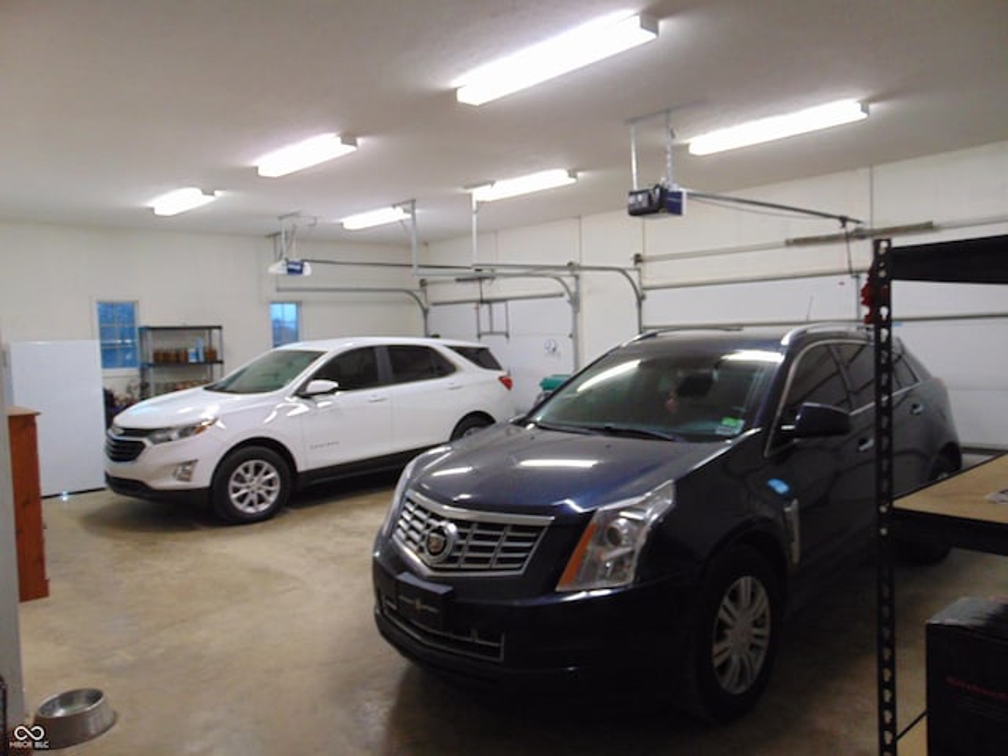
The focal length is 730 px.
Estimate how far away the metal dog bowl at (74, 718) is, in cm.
286.9
